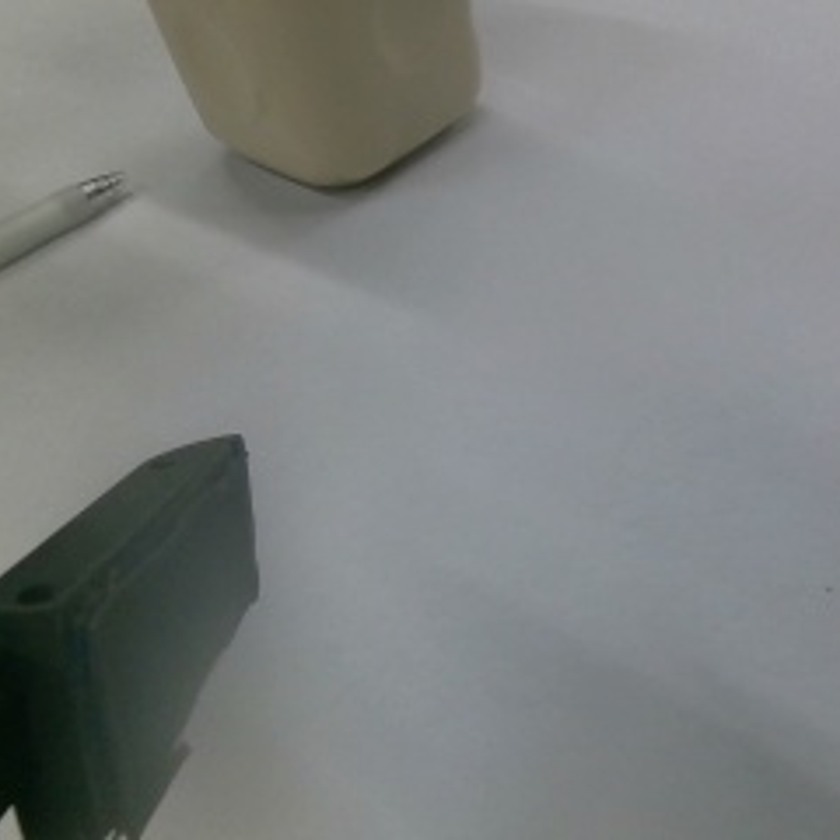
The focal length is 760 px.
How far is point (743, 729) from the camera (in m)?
0.128
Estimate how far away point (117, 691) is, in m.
0.064
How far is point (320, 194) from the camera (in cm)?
24.8
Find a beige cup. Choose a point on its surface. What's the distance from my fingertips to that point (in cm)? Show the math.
Where the fingertips would meet: at (570, 463), depth ~ 11.2 cm
Beige cup: at (327, 78), depth ~ 21.3 cm
Forward = object depth - fingertip depth = 21.3 - 11.2 = 10.1 cm
Right of the fingertips ~ -6.0 cm
Down from the fingertips ~ -10.2 cm
Straight-line distance = sqrt(forward**2 + right**2 + down**2) = sqrt(10.1**2 + (-6.0)**2 + (-10.2)**2) = 15.6 cm
